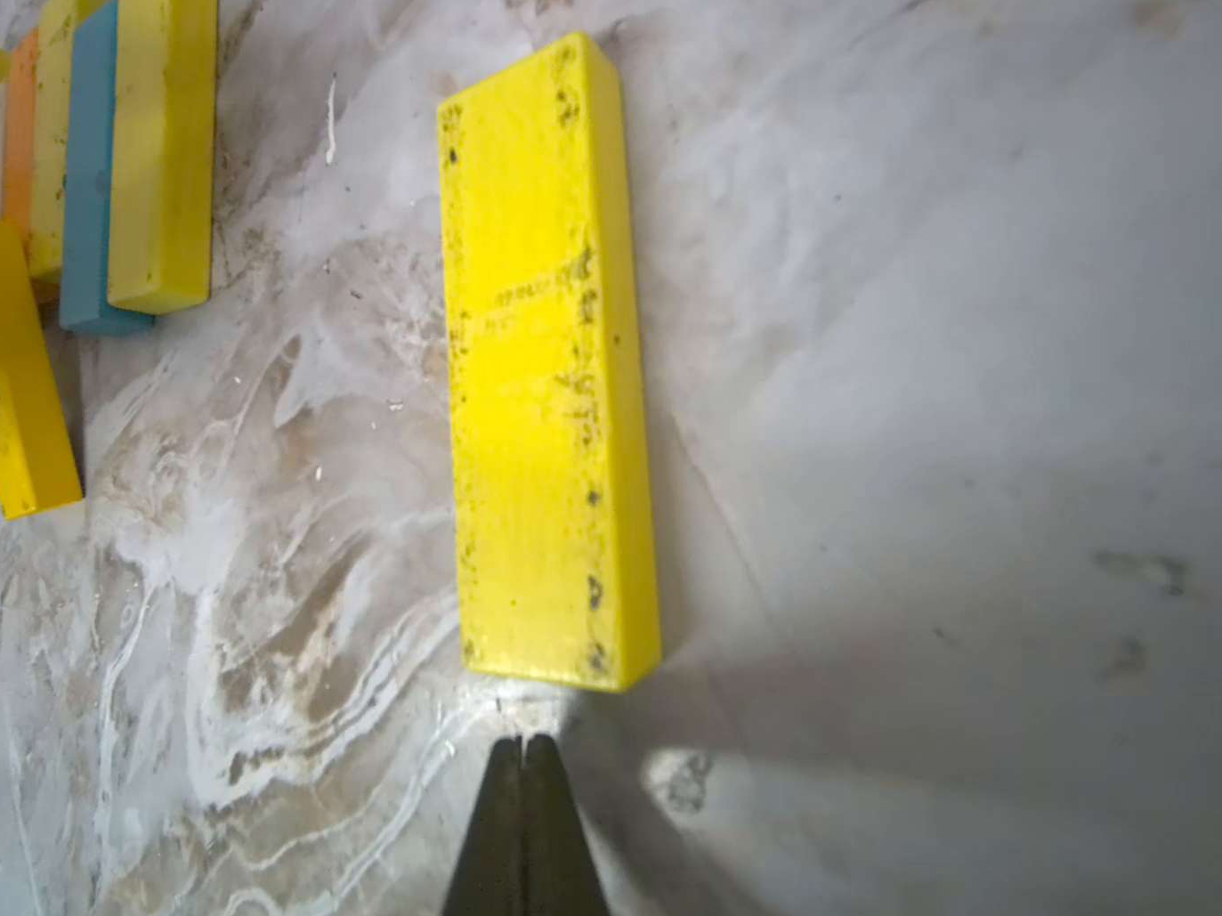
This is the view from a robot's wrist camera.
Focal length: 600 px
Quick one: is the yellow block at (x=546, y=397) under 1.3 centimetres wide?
No
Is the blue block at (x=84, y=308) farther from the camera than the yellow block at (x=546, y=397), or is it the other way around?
The blue block
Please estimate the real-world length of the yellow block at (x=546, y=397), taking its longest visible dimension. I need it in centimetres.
About 8.7 centimetres
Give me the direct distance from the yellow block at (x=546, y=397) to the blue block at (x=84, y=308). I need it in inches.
About 6.4 inches
